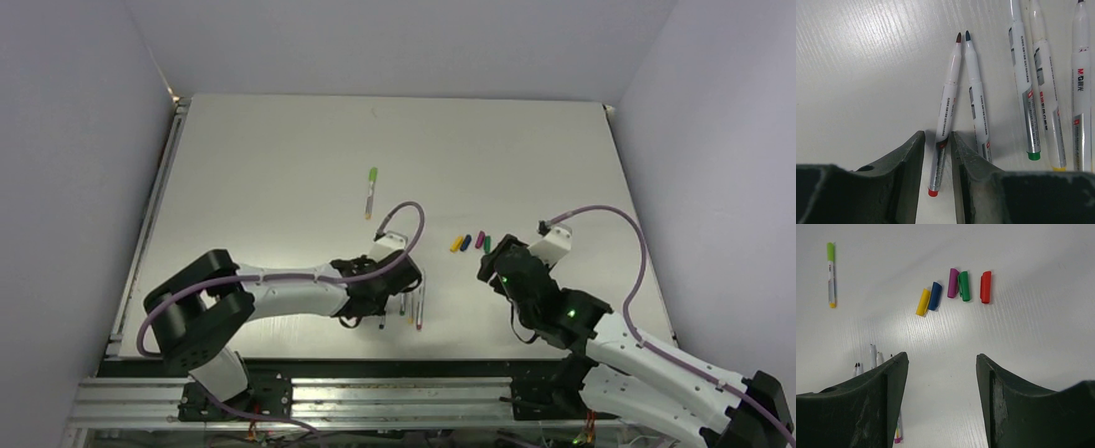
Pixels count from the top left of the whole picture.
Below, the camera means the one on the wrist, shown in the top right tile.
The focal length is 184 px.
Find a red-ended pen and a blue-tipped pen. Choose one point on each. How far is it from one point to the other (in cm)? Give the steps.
Red-ended pen: pixel (950, 88), depth ≈ 13.4 cm
Blue-tipped pen: pixel (976, 93), depth ≈ 13.2 cm
Difference across the image ≈ 1.9 cm
Depth difference = 13.4 - 13.2 = 0.2 cm
Distance = √(difference across the image² + depth difference²) = √(1.9² + 0.2²) = 1.9 cm
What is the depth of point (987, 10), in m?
0.122
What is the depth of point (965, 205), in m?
0.058
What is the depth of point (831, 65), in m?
0.146
